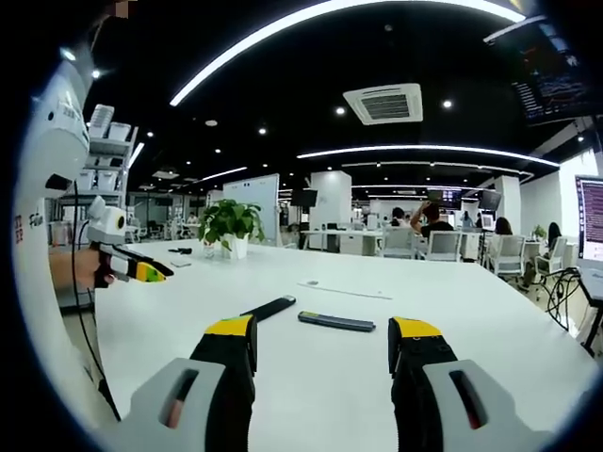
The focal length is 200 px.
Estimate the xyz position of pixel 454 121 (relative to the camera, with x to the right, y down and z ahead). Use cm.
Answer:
(230.6, -185.5, 239.2)

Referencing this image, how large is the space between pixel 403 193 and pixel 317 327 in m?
5.863

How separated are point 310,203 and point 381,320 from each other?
3930 millimetres

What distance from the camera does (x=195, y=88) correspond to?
5.382ft

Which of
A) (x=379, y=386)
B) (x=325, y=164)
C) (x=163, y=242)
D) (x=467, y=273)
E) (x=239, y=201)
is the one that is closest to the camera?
(x=379, y=386)

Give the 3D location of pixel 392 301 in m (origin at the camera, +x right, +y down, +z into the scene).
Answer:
(0.187, 0.181, 0.455)

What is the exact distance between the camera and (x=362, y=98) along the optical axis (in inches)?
78.96

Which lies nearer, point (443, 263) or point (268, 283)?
point (268, 283)

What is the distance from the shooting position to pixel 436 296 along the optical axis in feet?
1.519

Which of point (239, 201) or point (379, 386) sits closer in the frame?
point (379, 386)

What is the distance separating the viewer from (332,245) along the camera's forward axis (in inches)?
170.91

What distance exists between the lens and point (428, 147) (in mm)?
3387

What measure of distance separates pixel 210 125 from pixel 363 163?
3.920 meters

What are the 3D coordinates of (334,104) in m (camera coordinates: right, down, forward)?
(0.237, -1.923, 2.603)

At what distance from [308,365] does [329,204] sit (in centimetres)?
535.8

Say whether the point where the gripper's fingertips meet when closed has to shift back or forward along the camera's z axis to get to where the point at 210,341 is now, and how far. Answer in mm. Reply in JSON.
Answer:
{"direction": "back", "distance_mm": 55}

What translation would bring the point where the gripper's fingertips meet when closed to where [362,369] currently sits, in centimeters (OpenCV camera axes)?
(4.8, 13.5, 8.9)

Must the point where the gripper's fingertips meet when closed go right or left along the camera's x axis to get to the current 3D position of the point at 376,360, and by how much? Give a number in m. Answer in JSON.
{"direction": "right", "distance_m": 0.073}

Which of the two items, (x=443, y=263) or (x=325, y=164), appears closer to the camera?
(x=443, y=263)

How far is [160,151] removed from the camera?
3.462 metres

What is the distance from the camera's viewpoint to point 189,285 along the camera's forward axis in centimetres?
48.6

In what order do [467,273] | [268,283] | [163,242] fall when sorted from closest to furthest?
[268,283] → [467,273] → [163,242]

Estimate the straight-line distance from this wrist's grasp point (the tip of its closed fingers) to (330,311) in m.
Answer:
0.314

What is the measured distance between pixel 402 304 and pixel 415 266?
0.454 meters

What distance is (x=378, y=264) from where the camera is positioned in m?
0.910

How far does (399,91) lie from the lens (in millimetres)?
1737

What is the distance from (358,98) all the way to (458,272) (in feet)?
7.344
